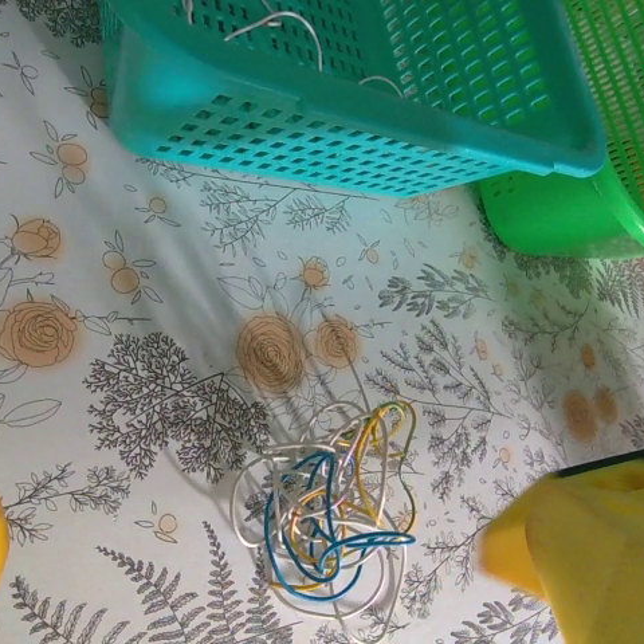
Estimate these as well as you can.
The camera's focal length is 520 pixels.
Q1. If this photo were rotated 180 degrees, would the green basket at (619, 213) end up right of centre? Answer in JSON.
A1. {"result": "no"}

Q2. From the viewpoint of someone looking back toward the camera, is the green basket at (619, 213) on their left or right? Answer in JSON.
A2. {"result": "left"}

